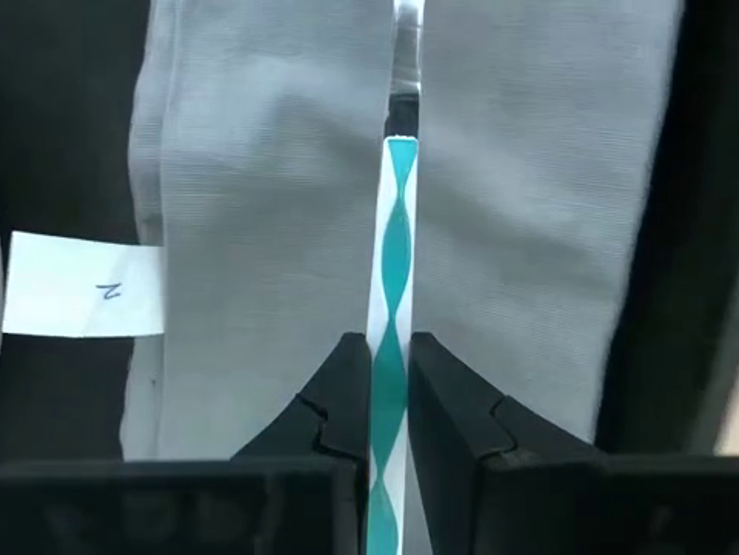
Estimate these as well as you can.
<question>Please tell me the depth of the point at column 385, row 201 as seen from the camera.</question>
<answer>about 11.5 cm</answer>
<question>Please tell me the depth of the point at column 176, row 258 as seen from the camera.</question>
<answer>about 14.0 cm</answer>
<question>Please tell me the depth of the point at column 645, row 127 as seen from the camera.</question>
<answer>about 11.8 cm</answer>
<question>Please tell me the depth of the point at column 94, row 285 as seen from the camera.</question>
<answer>about 14.1 cm</answer>
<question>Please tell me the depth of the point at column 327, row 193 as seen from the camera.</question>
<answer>about 12.8 cm</answer>
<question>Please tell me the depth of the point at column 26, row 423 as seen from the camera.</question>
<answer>about 16.9 cm</answer>
